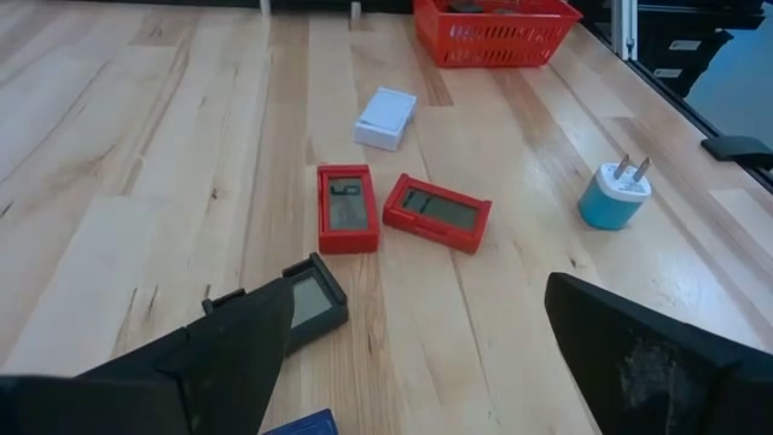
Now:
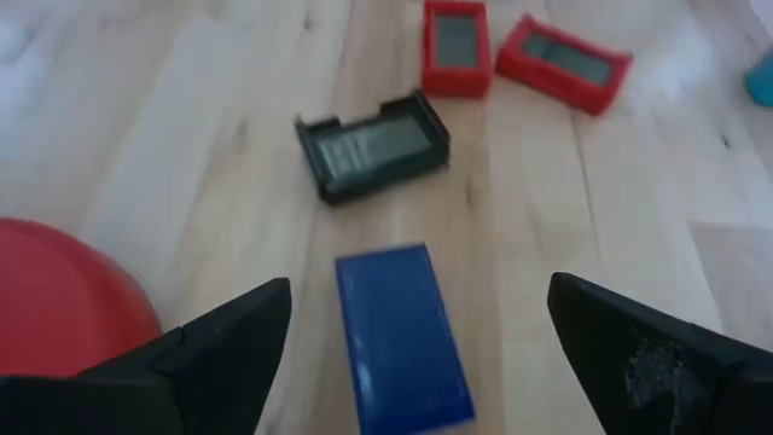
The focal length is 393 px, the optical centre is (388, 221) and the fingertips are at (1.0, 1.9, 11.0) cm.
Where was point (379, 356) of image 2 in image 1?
out of view
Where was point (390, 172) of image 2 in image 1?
[297, 335]
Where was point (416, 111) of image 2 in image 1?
[315, 274]
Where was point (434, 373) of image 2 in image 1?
out of view
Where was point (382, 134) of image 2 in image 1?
[285, 301]
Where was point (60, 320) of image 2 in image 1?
out of view
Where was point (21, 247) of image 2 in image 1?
out of view
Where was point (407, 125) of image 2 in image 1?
[308, 287]
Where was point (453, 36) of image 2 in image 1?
[345, 197]
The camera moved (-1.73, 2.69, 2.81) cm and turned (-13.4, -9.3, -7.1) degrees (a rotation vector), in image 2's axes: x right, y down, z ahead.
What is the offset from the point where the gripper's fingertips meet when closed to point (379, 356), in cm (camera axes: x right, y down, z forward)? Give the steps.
Match in image 1: out of view, so can't triangulate
Estimated depth ≈ 10.0 cm
Right of the camera = (x - centre x) × depth / focal length = (379 - 388) × 10.0 / 393 = -0.2 cm
Down from the camera = (y - centre y) × depth / focal length = (356 - 221) × 10.0 / 393 = 3.4 cm
Offset = (right, down, depth) - fingertips = (-0.2, 3.4, 10.0) - (1.0, 1.9, 11.0) = (-1.2, 1.5, -1.0) cm
Would the fingertips close on that exact spot? maybe
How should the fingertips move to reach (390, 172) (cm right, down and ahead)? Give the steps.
Match in image 1: (297, 335)
Lens distortion: small
Without the rotation = (297, 335) rotated by (13.4, 9.3, 7.1) degrees = (357, 231)
Disparity in y = 231 - 172 = 59 px
Pixels from centre = 231 - 221 = 10 px
Depth = (focal length × move down - pixels from centre × move ahead) / disparity = (393 × 2.69 - 10 × 2.81) / 59 = (1057.17 - 28.1) / 59 = 1029.07 / 59 = 17.4 cm
Right of the camera = (x - centre x) × depth / focal length = (390 - 388) × 17.4 / 393 = 0.1 cm
Down from the camera = (y - centre y) × depth / focal length = (172 - 221) × 17.4 / 393 = -2.2 cm
Offset = (right, down, depth) - fingertips = (0.1, -2.2, 17.4) - (1.0, 1.9, 11.0) = (-0.9, -4.1, 6.4) cm
Would the fingertips close on that exact spot? no
